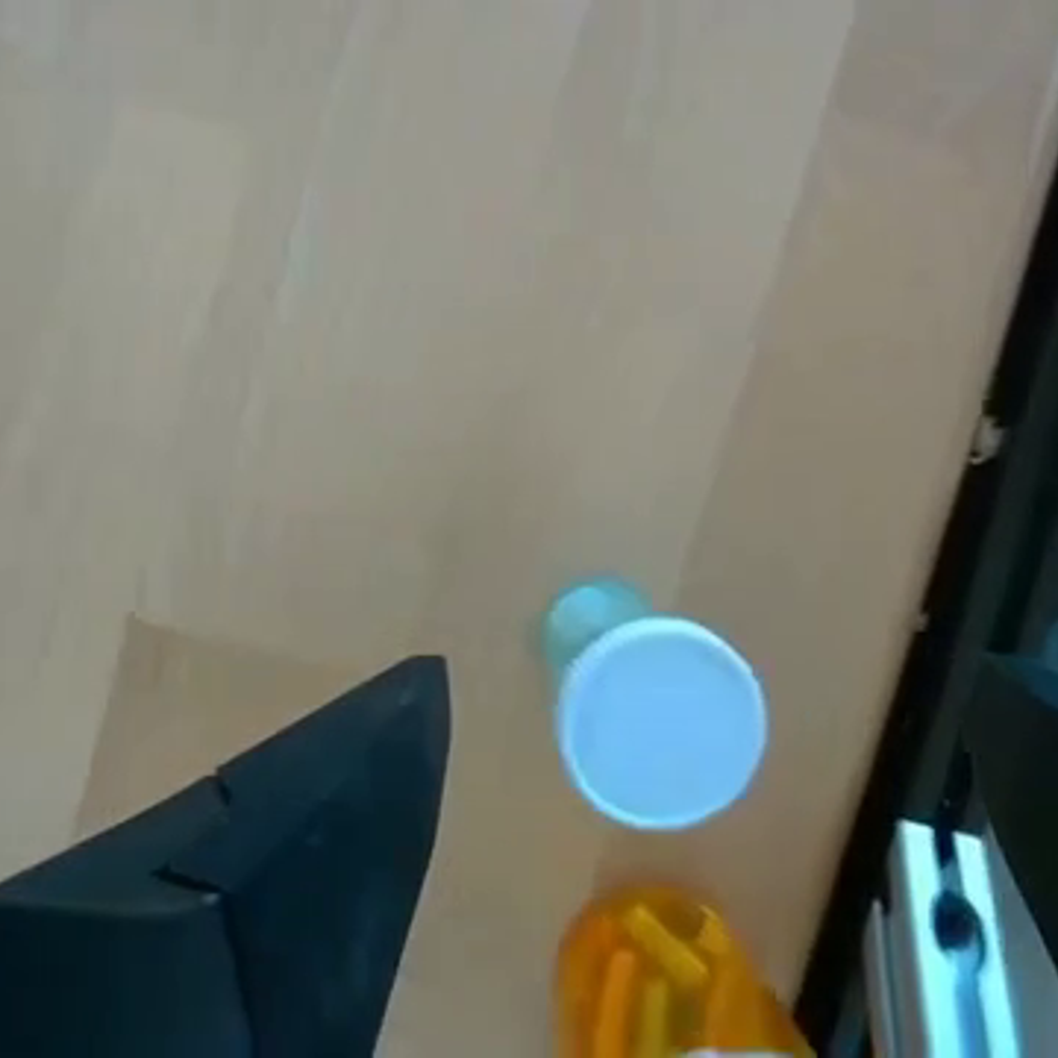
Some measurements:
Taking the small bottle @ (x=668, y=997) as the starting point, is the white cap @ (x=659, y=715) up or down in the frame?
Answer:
up
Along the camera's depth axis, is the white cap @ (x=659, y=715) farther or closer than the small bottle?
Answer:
closer
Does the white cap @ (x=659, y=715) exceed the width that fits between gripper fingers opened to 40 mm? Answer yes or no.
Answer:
no
